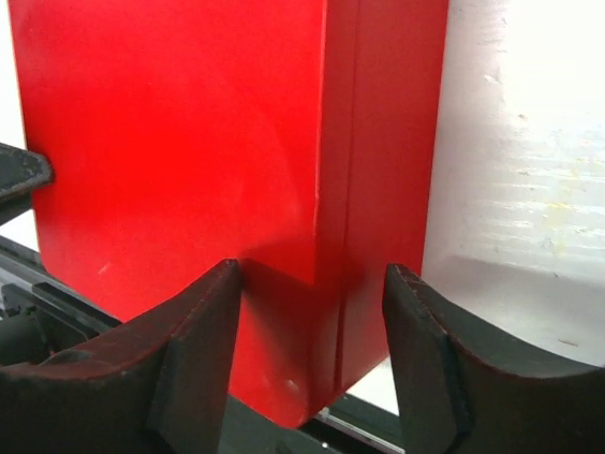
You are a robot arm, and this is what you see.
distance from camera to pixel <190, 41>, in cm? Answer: The camera sees pixel <190, 41> at a depth of 14.1cm.
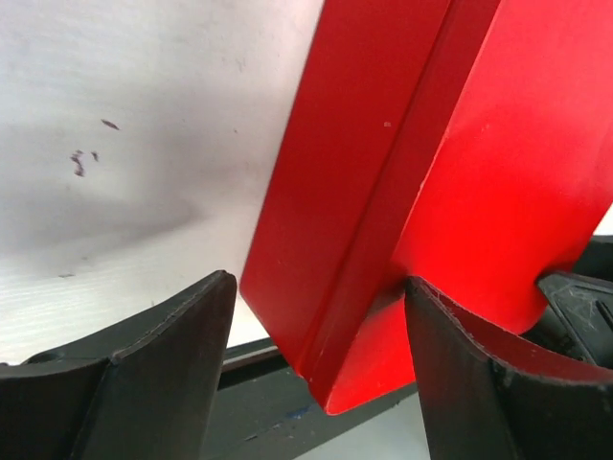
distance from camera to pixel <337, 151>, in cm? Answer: The camera sees pixel <337, 151> at a depth of 14.6cm.
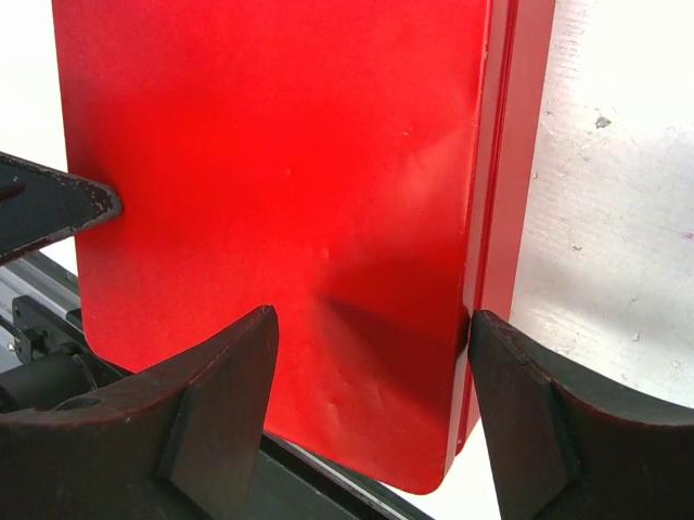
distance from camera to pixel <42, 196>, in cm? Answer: The camera sees pixel <42, 196> at a depth of 19.5cm.
